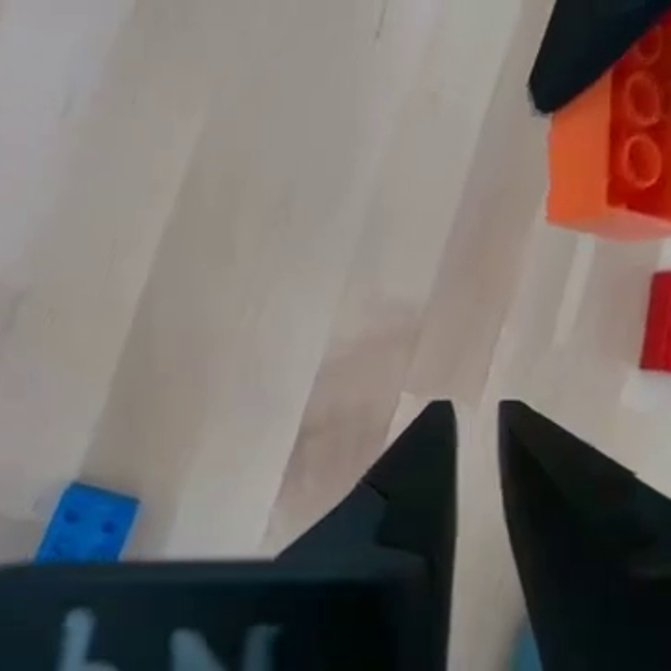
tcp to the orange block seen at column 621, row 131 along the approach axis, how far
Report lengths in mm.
Approx. 61 mm
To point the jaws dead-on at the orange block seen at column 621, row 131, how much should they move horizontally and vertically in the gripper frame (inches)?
Right by 1.6 in and up by 2.0 in
